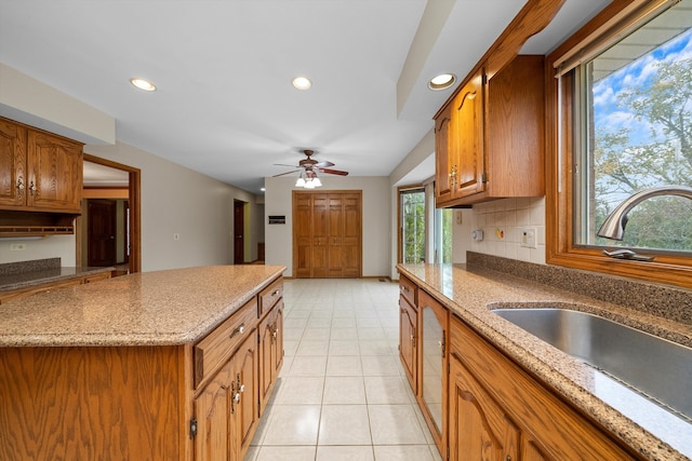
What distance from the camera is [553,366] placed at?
61 centimetres

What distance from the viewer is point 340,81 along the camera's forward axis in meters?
2.19

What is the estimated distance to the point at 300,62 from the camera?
194cm

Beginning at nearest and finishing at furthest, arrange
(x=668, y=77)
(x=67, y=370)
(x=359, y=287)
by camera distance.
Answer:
(x=67, y=370)
(x=668, y=77)
(x=359, y=287)

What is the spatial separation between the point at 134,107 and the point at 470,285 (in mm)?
3339

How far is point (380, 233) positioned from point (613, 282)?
201 inches

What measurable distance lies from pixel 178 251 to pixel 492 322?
5.40m

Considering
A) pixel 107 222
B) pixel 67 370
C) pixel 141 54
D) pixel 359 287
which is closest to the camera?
pixel 67 370

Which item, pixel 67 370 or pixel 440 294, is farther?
pixel 440 294

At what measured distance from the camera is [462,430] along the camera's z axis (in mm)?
1079

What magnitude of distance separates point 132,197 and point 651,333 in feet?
17.1

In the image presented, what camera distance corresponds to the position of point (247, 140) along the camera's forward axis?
3.63 m

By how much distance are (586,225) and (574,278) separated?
0.33 metres

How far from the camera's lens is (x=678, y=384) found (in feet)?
2.50

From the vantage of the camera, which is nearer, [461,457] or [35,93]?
[461,457]

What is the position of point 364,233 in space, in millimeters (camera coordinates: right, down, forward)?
(434, 74, 6176)

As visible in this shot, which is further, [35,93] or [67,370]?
[35,93]

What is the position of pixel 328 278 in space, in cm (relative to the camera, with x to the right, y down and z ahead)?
(-42, 111, 626)

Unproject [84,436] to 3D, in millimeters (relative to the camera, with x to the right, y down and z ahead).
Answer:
(-789, 624, 813)

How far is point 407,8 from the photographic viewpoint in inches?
58.4

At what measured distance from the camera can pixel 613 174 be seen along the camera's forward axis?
50.6 inches

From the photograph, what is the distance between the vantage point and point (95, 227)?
25.1 feet

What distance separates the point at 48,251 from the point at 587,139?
475 cm
